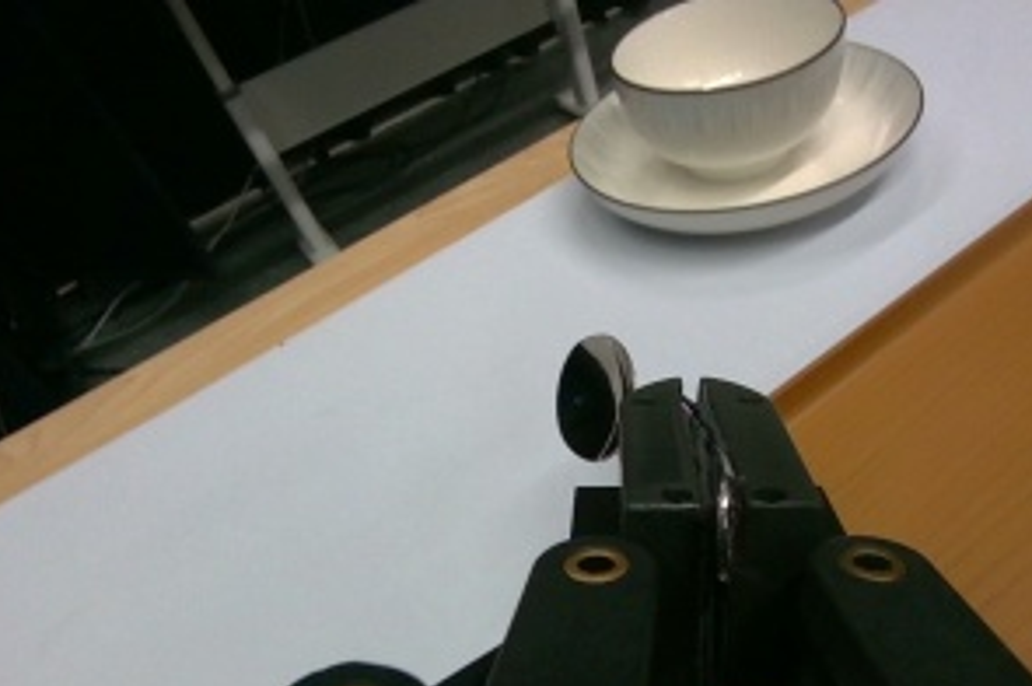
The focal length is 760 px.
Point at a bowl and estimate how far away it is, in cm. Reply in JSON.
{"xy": [729, 61], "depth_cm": 41.2}
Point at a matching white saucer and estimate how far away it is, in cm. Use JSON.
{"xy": [610, 173], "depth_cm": 41.4}
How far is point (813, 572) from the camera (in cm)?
7.5
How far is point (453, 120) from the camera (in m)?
2.122
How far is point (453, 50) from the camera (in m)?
1.759
